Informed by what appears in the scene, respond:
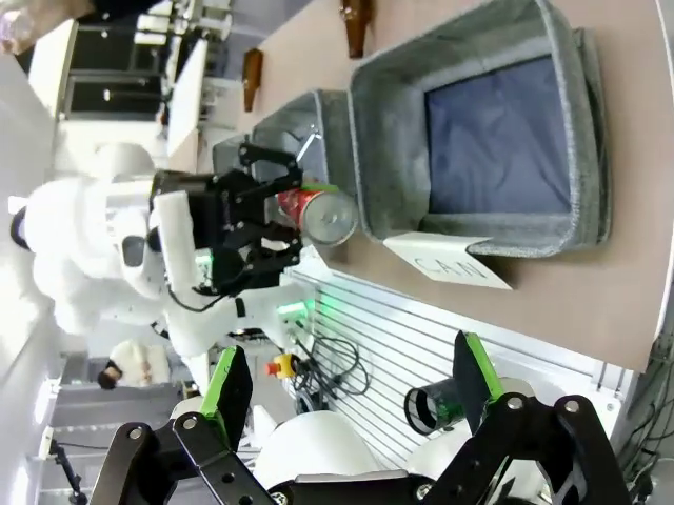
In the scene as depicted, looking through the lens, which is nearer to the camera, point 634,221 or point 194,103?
point 634,221

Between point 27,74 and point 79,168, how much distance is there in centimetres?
164.7

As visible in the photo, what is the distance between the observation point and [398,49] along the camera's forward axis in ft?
1.23

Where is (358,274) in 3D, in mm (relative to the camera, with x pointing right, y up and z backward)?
(36, -23, -639)

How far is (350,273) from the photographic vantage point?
659 mm

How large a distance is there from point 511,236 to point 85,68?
5.92m

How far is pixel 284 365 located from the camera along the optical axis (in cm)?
114.6

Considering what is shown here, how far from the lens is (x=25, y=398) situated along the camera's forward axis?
276.4 centimetres

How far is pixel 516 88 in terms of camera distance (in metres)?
0.36

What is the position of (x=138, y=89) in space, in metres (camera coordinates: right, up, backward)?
(-2.849, 2.446, -4.642)

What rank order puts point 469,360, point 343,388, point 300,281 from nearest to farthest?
point 469,360, point 343,388, point 300,281

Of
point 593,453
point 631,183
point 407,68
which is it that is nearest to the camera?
point 593,453

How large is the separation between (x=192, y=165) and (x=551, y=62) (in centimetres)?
196.1

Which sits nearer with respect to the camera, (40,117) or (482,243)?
(482,243)

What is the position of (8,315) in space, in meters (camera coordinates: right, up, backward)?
(-3.184, -0.535, -2.726)

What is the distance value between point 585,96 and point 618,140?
0.07 m

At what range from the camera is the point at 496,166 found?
0.40 m

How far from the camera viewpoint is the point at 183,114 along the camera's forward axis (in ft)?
7.04

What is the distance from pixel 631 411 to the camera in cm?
38.2

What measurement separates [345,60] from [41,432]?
4.50 metres

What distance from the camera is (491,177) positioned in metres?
0.40

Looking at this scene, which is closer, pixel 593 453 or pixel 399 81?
pixel 593 453

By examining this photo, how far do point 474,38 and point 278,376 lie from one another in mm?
1077
